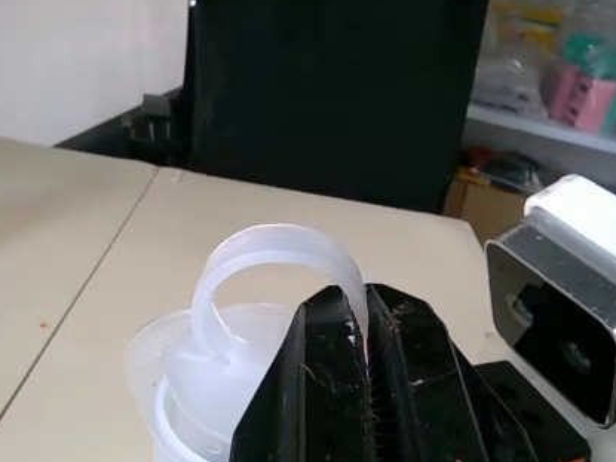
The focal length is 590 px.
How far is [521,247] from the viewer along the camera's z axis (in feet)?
0.443

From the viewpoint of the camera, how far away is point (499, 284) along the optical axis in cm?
14.7

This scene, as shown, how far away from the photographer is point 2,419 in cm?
33.3

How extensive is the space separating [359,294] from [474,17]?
2.746 feet

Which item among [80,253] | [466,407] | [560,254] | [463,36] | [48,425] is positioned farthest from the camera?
[463,36]

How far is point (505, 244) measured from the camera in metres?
0.138

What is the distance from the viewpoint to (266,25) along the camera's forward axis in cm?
82.9

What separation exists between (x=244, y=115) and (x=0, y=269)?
1.533 feet

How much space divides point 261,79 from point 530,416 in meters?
0.753

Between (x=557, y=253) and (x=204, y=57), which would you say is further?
(x=204, y=57)

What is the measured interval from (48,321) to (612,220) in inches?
15.39

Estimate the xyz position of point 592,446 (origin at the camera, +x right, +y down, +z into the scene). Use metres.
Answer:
(0.073, 0.055, 0.147)

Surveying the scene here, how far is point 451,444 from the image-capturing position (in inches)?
2.41

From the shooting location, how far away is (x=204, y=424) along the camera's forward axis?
98 millimetres

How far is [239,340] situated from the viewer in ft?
0.310

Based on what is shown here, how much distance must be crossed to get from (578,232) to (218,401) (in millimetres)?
86

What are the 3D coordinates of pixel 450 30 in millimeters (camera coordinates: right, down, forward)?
(201, -283, 840)

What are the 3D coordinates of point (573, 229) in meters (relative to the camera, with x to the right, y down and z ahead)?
(0.059, 0.000, 0.130)

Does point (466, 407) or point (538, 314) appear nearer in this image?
point (466, 407)

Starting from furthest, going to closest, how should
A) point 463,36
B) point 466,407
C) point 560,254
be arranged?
point 463,36 → point 560,254 → point 466,407

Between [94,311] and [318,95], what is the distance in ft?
1.675

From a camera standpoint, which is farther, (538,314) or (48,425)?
(48,425)

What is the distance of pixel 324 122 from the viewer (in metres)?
0.854
